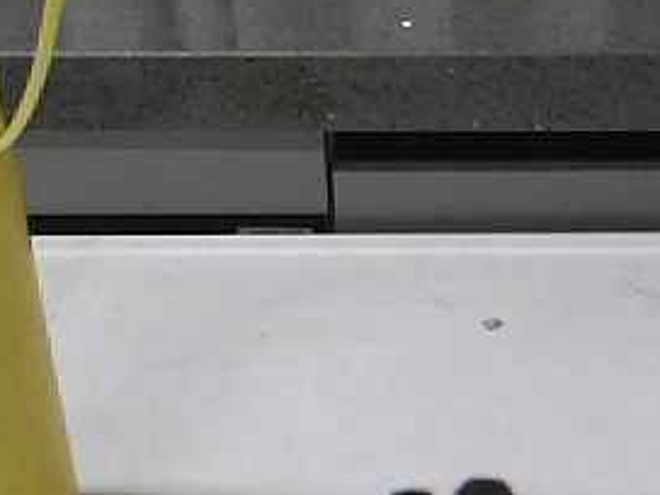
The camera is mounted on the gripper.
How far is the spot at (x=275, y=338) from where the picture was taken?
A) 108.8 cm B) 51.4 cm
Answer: B
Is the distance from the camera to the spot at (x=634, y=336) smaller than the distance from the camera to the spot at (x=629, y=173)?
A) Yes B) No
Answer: A
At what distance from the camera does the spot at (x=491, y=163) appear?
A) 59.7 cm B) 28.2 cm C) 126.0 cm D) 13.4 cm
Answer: A
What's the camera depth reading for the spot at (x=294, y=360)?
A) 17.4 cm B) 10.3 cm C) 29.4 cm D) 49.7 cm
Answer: D
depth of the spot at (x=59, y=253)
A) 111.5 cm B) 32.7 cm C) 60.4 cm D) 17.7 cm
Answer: C
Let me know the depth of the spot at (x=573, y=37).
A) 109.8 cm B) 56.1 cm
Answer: B
